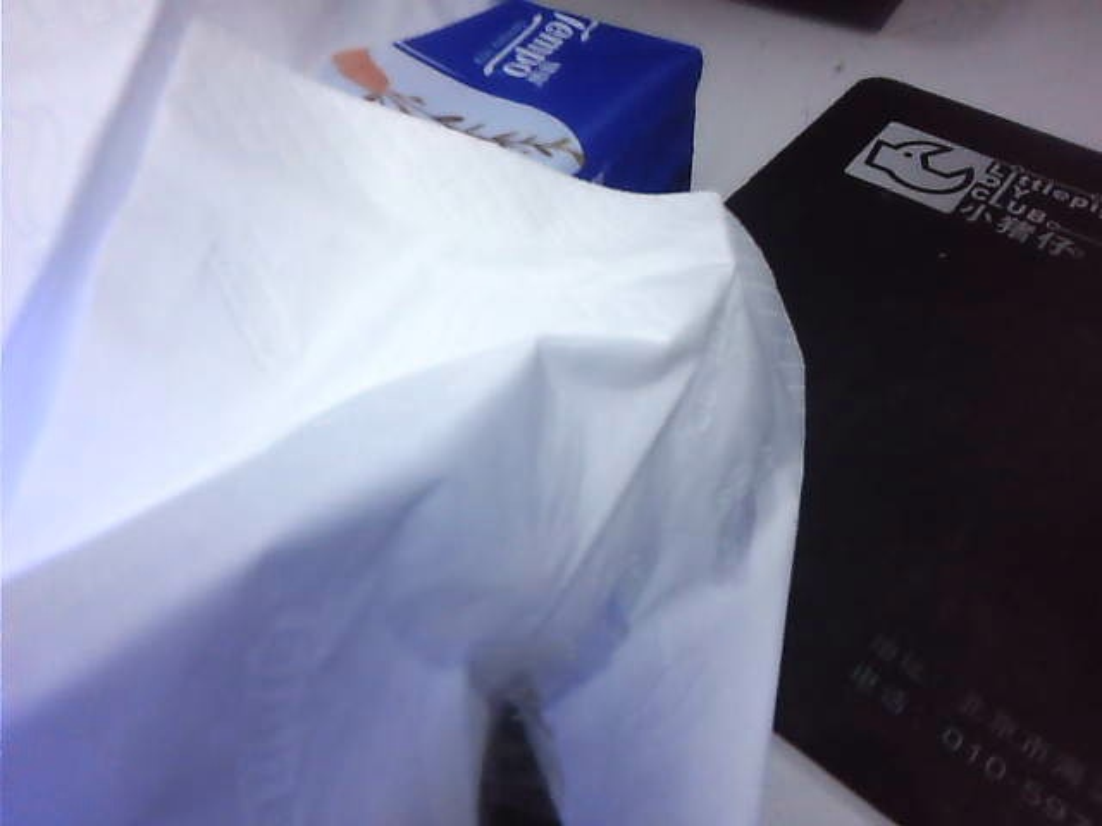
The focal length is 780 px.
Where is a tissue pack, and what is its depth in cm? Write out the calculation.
Position in the image: (588, 95)
Opposite edges: (392, 46), (693, 128)
Size in the image = sqrt((693 - 392)**2 + (128 - 46)**2) = 312 px
True size ~ 6.9 cm
Distance from the camera = focal length * true size / size in the image = 780 * 6.9 / 312 = 17.2 cm
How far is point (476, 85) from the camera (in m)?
0.16
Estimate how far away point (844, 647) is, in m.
0.15
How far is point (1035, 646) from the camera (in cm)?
14.6
